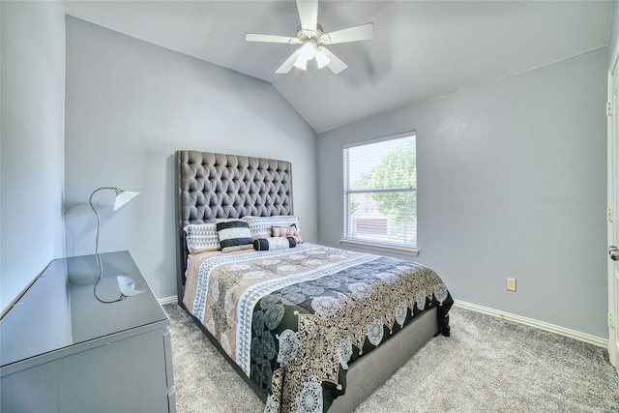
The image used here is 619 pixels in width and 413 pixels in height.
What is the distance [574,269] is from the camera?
7.22 feet

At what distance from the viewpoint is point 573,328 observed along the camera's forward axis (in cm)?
221

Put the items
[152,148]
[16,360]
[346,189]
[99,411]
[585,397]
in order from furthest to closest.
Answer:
[346,189] → [152,148] → [585,397] → [99,411] → [16,360]

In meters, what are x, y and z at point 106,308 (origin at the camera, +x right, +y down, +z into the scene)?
(-0.80, 0.40, 1.01)

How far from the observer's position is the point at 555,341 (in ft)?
7.02

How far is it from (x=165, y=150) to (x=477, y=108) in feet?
11.4

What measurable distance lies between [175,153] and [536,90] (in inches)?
148

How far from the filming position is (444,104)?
2.93 metres

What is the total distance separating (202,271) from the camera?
2301 mm

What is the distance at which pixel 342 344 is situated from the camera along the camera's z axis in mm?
1385

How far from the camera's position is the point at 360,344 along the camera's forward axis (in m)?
1.47

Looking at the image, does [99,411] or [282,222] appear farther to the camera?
[282,222]

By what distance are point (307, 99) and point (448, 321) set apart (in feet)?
11.0

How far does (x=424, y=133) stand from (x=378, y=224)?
1360 mm

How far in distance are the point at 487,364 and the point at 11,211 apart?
2968mm

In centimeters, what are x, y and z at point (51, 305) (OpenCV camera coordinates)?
(-106, 40, 104)

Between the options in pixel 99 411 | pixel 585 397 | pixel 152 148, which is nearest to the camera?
pixel 99 411

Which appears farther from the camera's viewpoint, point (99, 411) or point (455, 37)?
point (455, 37)

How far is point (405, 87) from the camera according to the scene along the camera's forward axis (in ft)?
9.95

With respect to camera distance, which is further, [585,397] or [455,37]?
[455,37]

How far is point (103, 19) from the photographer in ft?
8.14

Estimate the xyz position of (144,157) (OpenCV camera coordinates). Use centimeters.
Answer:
(-183, -55, 283)

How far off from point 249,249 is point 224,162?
1.16 meters
